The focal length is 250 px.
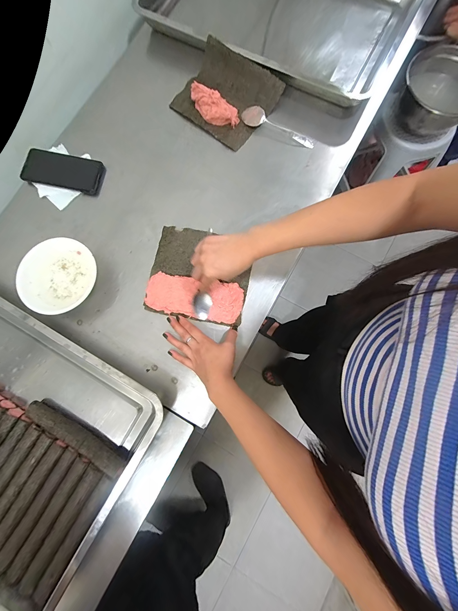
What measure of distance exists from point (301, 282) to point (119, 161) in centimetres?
95.4

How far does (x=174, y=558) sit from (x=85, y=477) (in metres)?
0.421

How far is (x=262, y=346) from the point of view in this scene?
49.24 inches

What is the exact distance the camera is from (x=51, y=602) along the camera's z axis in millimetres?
384

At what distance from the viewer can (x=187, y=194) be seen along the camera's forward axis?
0.532 meters

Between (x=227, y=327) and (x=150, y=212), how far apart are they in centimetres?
29.4

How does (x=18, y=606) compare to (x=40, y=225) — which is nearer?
(x=18, y=606)

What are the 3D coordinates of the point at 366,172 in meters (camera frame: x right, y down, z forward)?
(0.763, -0.734, 1.375)

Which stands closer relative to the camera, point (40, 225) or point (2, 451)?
point (2, 451)

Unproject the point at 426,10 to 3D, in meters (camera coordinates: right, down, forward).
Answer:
(0.489, -0.731, 0.615)

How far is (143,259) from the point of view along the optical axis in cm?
51.4

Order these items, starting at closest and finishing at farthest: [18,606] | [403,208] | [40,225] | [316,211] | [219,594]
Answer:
[403,208], [316,211], [18,606], [40,225], [219,594]

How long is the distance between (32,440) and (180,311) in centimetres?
33.3

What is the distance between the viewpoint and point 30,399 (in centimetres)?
47.5

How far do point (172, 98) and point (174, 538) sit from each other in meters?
1.118

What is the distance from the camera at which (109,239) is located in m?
0.522

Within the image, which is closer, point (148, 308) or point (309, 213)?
point (309, 213)

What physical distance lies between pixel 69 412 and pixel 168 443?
0.640 ft

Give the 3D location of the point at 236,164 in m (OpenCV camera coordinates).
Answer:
(0.017, -0.310, 0.545)

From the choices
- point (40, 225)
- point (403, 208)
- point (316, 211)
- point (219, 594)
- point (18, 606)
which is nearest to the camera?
point (403, 208)

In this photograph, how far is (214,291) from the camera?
1.596 feet

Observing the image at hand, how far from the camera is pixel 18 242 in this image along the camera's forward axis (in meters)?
0.530

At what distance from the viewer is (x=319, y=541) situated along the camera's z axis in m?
0.246
